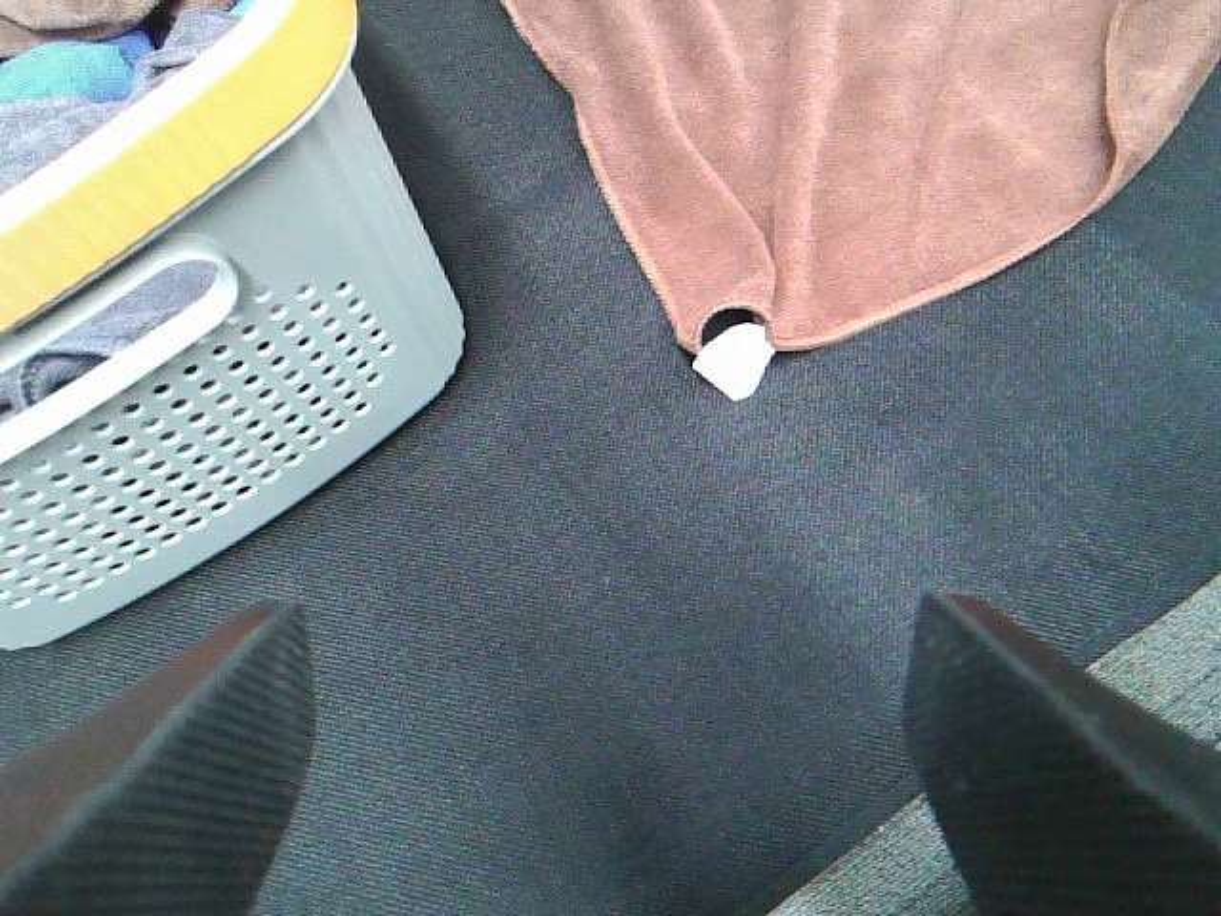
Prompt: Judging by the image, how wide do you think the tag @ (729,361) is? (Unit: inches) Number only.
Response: 1.2

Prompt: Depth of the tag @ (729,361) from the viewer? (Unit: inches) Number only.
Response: 14.7

